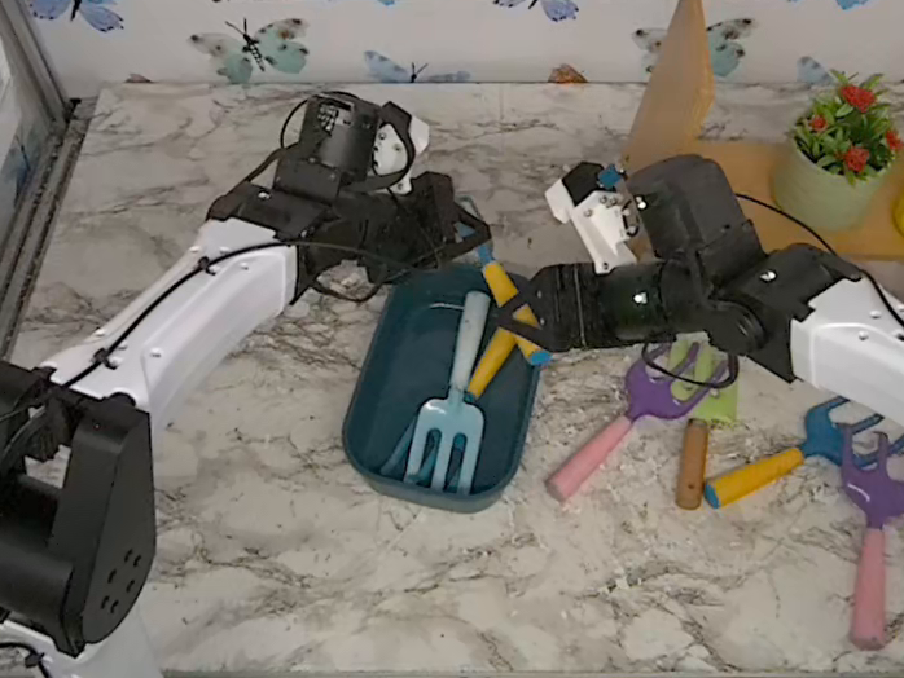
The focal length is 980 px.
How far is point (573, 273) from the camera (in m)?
0.733
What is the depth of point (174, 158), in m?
1.181
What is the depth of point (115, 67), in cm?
124.3
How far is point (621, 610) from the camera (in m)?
0.849
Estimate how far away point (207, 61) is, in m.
1.233
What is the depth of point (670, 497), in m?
0.906
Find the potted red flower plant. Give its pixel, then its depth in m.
(851, 109), 0.901 m
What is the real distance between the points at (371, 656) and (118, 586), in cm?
39.3
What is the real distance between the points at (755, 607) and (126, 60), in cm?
94.2
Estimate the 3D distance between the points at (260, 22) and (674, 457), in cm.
70.3
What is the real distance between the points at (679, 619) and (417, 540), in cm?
23.9
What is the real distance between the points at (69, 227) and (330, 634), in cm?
55.4
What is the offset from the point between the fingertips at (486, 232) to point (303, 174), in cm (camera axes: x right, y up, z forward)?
-13.5, 4.8, -16.6
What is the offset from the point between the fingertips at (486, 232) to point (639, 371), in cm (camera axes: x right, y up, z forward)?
15.5, -14.4, 10.3
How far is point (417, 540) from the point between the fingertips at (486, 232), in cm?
28.8
